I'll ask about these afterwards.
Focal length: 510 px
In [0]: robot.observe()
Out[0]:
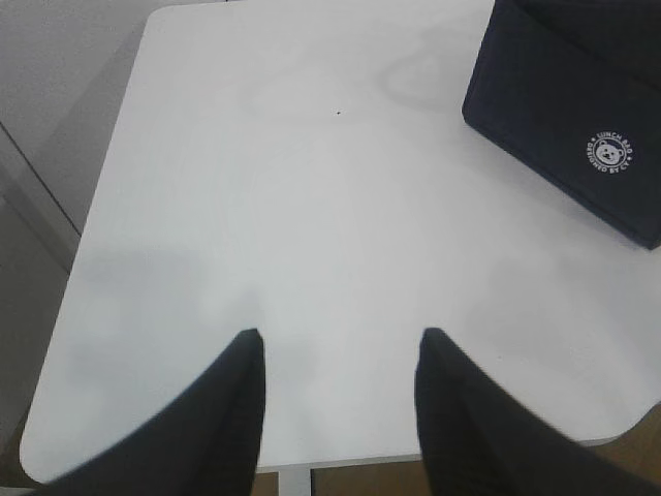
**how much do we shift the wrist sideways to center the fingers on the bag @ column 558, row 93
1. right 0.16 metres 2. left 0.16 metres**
1.

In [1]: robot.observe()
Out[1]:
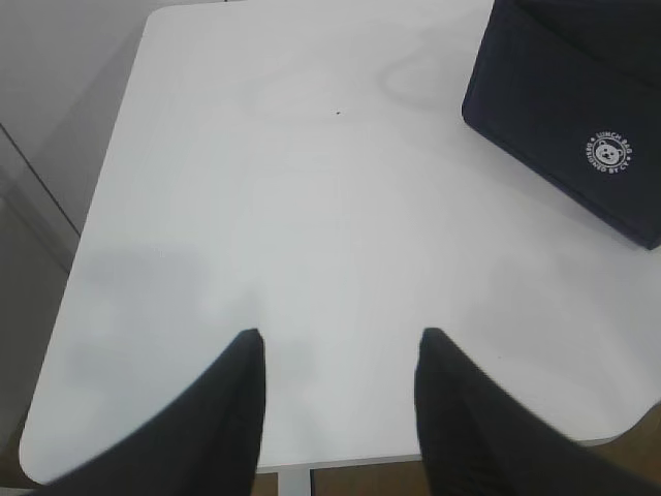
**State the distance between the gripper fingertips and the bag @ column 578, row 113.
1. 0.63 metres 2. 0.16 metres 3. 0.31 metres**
3.

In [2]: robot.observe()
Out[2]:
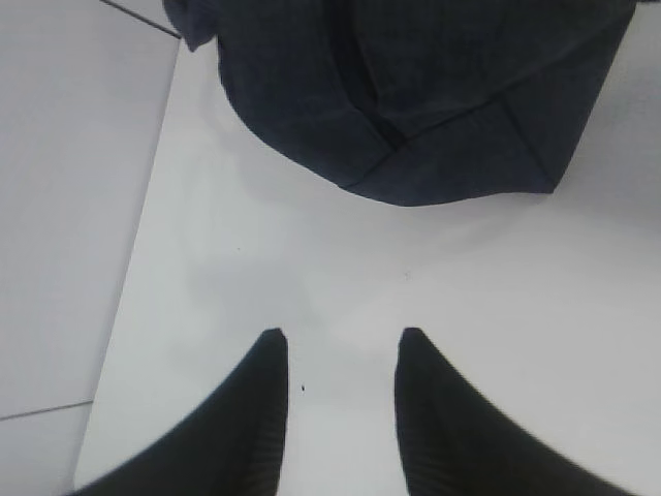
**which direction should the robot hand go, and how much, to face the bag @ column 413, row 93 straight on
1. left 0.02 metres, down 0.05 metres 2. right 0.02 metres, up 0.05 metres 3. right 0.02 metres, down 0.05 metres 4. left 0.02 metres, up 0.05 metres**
2.

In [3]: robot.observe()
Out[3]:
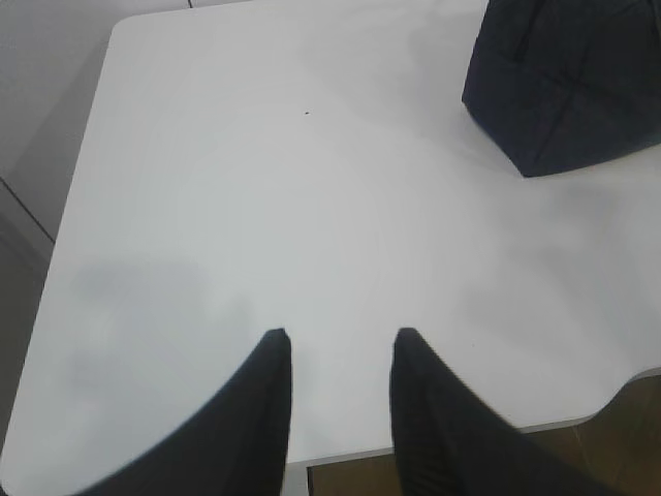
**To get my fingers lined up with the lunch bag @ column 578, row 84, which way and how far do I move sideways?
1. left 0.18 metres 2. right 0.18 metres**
2.

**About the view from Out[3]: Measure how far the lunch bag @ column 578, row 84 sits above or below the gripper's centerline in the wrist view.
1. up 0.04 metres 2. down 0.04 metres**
1.

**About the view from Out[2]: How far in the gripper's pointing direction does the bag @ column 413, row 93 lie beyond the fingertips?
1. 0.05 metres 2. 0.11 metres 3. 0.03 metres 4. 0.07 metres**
4.

